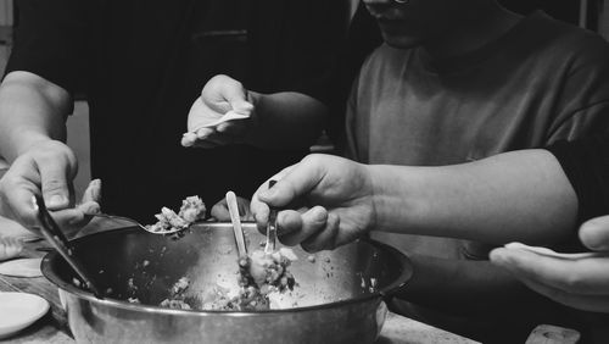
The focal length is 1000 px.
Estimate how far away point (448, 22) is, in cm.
146.1
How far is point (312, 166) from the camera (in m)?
1.100
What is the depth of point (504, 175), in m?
1.214
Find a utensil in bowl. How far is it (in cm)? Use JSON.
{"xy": [63, 245], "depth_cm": 99.8}
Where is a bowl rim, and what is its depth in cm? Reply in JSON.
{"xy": [165, 310], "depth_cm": 92.4}
